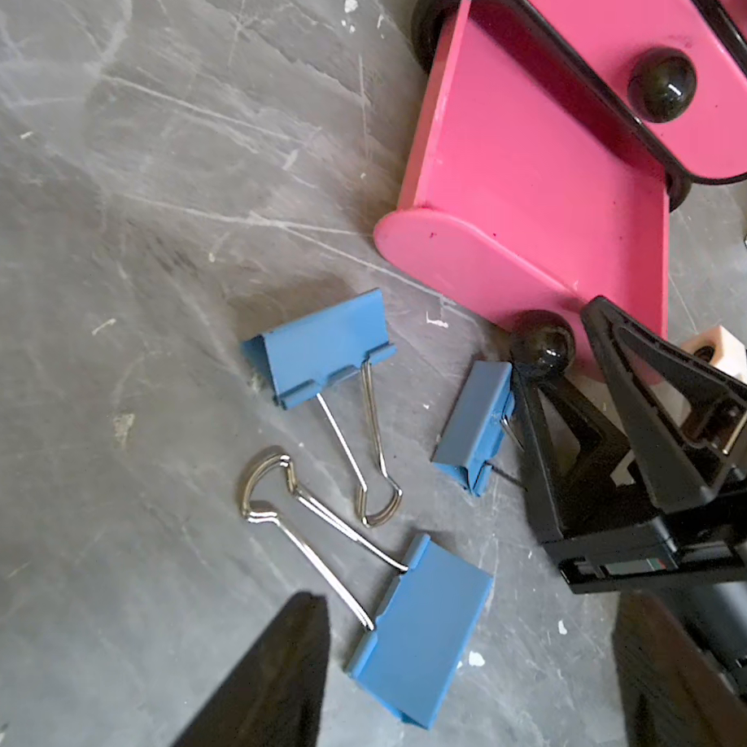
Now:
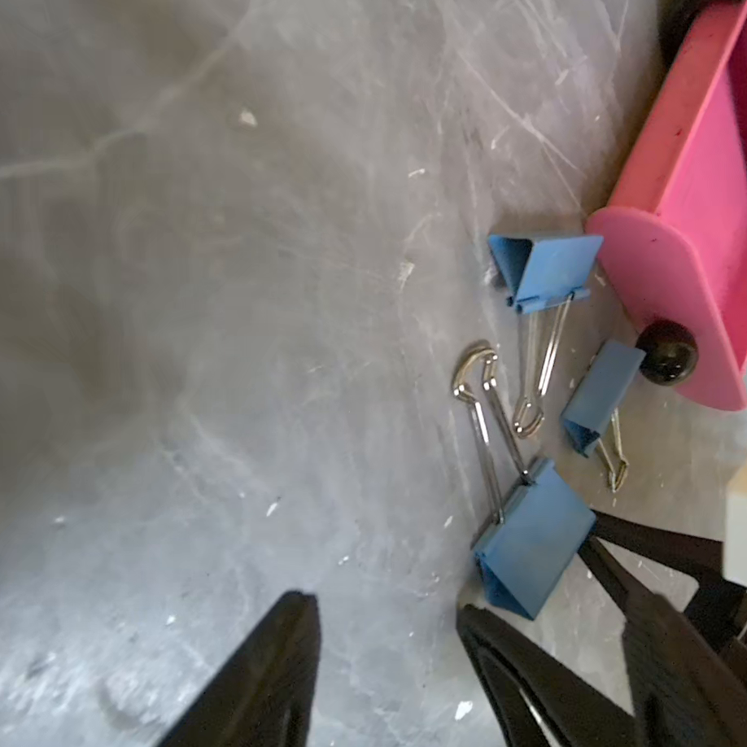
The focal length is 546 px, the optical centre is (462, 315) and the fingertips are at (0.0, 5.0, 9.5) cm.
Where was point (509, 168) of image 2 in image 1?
[246, 269]
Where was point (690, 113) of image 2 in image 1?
[429, 121]
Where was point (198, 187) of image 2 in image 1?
out of view
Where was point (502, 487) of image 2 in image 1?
[360, 589]
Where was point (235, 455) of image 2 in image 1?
out of view
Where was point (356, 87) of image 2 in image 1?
out of view
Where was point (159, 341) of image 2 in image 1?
out of view
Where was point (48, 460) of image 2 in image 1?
out of view
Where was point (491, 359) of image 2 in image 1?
[287, 463]
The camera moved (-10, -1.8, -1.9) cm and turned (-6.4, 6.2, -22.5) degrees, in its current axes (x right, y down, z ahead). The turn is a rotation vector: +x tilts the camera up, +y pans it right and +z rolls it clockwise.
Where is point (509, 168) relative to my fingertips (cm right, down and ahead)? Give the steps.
In image 1: (246, 269)
Lens distortion: small
Corrected for the turn = (246, 269) rotated by (6.4, -6.2, 22.5) degrees = (219, 107)
Shift in x = 219 - 509 = -290 px
Pixels from centre = 219 - 462 = -243 px
Depth = (focal length × move right - pixels from centre × move ahead) / shift = (546 × (-10) - (-243) × (-1.9)) / (-290) = (-5460 - 461.7) / (-290) = -5921.7 / (-290) = 20.4 cm
Right of the camera ≈ 1.8 cm
Down from the camera ≈ -5.2 cm
From the fingertips = (right, down, depth) - fingertips = (1.8, -5.2, 20.4) - (0.0, 5.0, 9.5) = (1.8, -10.2, 10.9) cm
Between the fingers? no
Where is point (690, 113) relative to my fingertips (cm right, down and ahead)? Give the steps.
In image 1: (429, 121)
Lens distortion: small
Corrected for the turn = (429, 121) rotated by (6.4, -6.2, 22.5) degrees = (461, 40)
Shift in x = 461 - 690 = -229 px
Pixels from centre = 461 - 462 = -1 px
Depth = (focal length × move right - pixels from centre × move ahead) / shift = (546 × (-10) - (-1) × (-1.9)) / (-229) = (-5460 - 1.9) / (-229) = -5461.9 / (-229) = 23.9 cm
Right of the camera ≈ 9.9 cm
Down from the camera ≈ -8.2 cm
From the fingertips = (right, down, depth) - fingertips = (9.9, -8.2, 23.9) - (0.0, 5.0, 9.5) = (9.9, -13.2, 14.4) cm
Between the fingers? no
